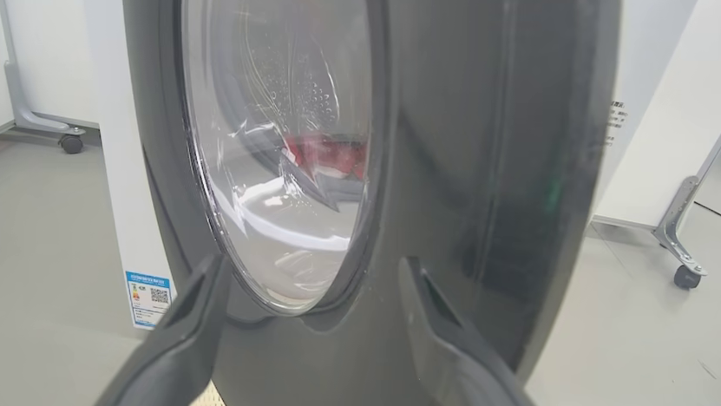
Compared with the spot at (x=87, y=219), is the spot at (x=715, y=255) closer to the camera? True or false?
false

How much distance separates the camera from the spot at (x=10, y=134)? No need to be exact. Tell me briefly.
Roughly 107 centimeters.

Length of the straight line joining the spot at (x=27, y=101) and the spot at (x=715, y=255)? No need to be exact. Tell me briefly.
186 centimeters

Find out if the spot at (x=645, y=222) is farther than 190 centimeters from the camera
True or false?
false

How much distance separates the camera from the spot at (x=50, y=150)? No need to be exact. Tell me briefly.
The depth is 104 centimeters.

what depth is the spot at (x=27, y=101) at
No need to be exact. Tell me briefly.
Its depth is about 104 centimeters.

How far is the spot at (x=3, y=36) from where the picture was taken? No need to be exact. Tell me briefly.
Around 96 centimeters.

